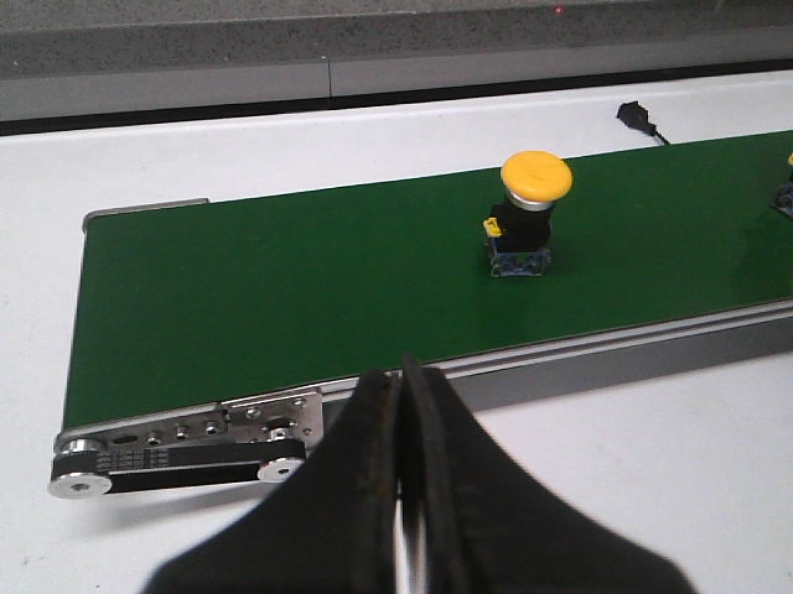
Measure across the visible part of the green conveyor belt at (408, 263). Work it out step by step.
Real size ≈ 45.2 cm
Opposite edges: (77, 323), (769, 199)
Size in the image = √((769 - 77)² + (323 - 199)²) = 703 px
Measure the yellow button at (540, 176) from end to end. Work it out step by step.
Real size ≈ 3.7 cm
Opposite edges: (501, 176), (571, 176)
Size in the image = 571 - 501 = 70 px
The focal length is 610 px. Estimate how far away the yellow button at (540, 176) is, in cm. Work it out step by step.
Depth = focal length × real size / size in the image = 610 × 3.7 / 70 = 32.2 cm
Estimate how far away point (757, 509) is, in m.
0.358
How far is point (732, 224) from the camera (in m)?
0.410
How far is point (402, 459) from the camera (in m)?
0.109
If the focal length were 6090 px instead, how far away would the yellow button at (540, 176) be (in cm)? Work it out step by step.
Depth = focal length × real size / size in the image = 6090 × 3.7 / 70 = 321.9 cm
